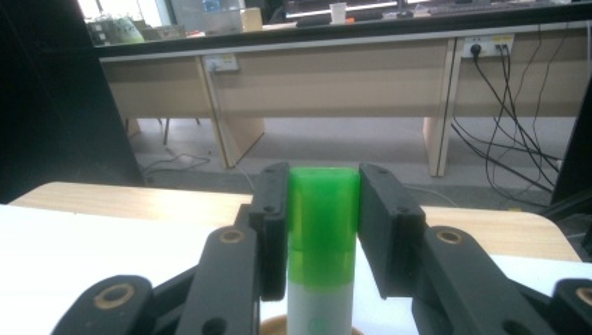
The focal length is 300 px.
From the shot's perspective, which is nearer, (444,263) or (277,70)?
(444,263)

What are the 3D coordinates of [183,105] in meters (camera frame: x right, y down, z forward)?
(-0.622, -0.345, 1.684)

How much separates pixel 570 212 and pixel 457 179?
53.6cm

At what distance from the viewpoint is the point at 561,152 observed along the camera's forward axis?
155.5 centimetres

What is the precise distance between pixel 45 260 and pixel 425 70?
1382 millimetres

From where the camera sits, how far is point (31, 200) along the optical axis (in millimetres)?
497

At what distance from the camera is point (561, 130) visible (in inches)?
66.43

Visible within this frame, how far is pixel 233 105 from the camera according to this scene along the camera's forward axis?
1.62 m

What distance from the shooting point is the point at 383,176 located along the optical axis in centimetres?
9.1

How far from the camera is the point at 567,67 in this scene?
45.79 inches

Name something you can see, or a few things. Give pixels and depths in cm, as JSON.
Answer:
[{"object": "green cap", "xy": [323, 231], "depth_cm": 9.2}]

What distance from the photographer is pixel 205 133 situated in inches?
92.10

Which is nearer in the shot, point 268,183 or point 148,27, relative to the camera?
point 268,183

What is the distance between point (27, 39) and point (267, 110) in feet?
3.18

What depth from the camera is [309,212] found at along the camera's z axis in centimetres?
9.1

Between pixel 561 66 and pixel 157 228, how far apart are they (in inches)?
59.53

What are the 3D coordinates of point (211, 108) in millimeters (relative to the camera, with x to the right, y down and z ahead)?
(-454, -321, 1640)

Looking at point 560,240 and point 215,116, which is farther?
point 215,116
